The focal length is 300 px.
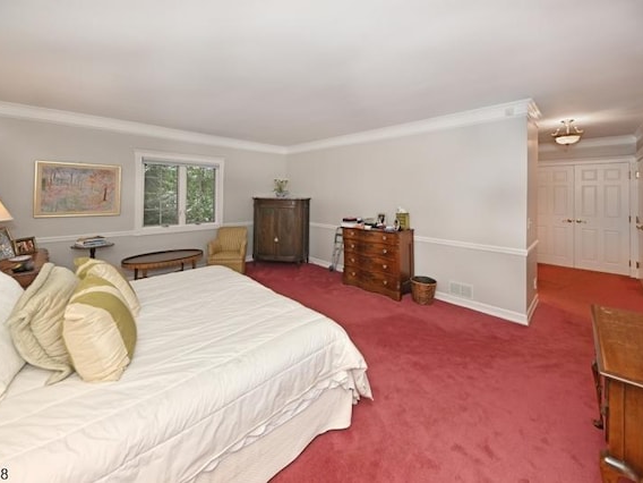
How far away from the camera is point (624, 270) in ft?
17.6

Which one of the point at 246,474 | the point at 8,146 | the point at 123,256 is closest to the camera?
the point at 246,474

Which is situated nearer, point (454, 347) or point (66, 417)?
point (66, 417)

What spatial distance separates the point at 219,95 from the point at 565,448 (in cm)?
384

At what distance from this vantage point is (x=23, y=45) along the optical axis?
6.68 feet

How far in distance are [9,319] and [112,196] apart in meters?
3.56

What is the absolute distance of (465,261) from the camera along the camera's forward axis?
382 cm

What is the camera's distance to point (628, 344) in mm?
1240

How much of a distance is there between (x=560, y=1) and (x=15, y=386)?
3173mm

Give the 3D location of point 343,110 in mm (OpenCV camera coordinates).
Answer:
(257, -1571, 3580)

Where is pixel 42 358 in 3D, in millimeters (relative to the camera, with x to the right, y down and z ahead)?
(-1156, 485, 1181)

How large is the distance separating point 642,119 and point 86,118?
7234 millimetres

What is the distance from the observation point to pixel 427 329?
3.14m

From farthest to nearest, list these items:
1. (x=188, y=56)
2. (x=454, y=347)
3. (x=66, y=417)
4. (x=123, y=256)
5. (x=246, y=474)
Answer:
(x=123, y=256), (x=454, y=347), (x=188, y=56), (x=246, y=474), (x=66, y=417)

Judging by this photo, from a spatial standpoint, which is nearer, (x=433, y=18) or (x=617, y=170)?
(x=433, y=18)

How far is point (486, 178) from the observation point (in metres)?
3.56

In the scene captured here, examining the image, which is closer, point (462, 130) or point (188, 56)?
point (188, 56)

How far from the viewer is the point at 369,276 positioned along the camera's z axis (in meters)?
4.27

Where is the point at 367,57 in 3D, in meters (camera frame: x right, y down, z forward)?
(0.34, -1.39, 2.27)

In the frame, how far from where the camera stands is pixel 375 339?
2.88m

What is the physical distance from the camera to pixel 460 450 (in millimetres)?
1654

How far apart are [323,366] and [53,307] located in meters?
1.30

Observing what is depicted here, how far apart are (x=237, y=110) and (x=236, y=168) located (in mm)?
1966
